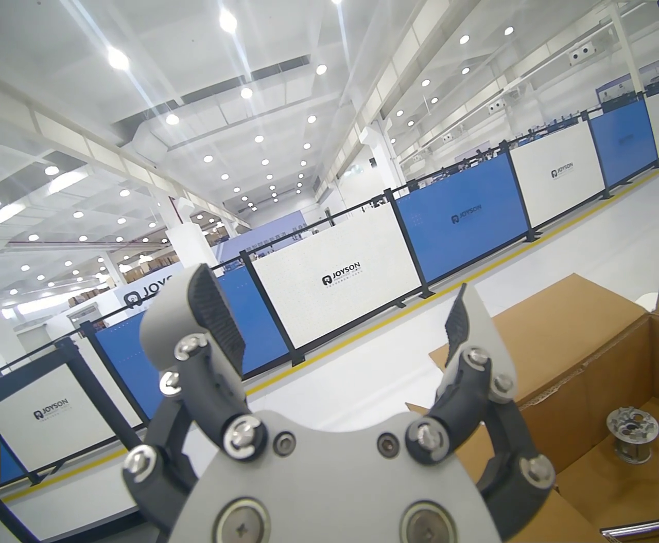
> The box seen at column 567, row 318: more than 0.6 m from the lens or not? Answer in JSON.
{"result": false}
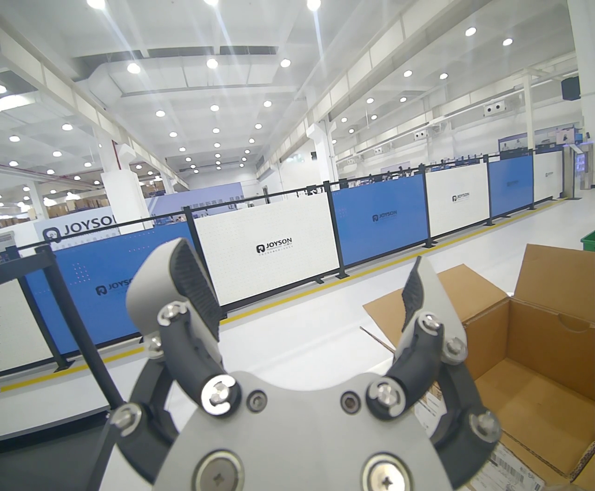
> The box seen at column 512, row 334: more than 0.19 m from the lens or not? Answer in JSON.
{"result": true}
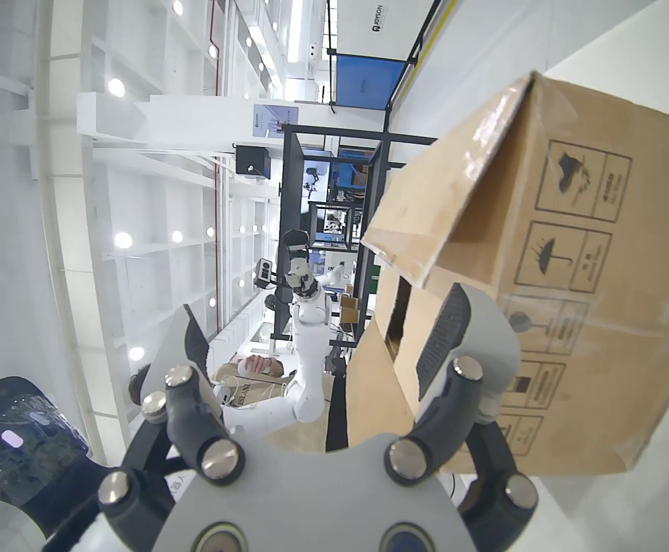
> The spot at pixel column 531, row 34: more than 2 m from the lens or not? Answer in JSON.
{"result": false}
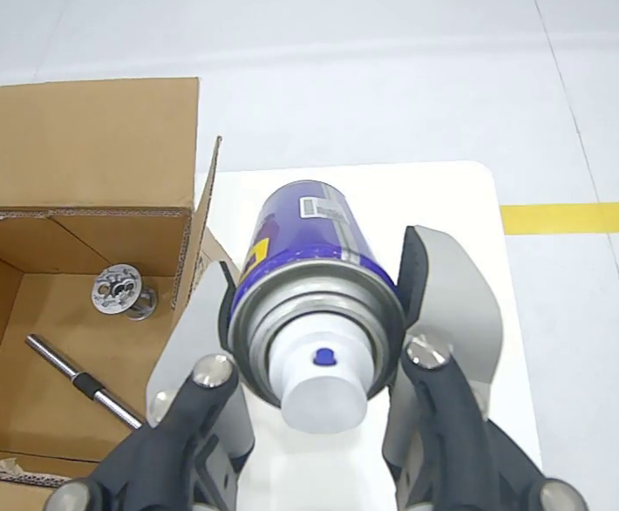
> The white table seen at column 448, row 217: more than 0.4 m from the lens or not? Answer in JSON.
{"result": true}
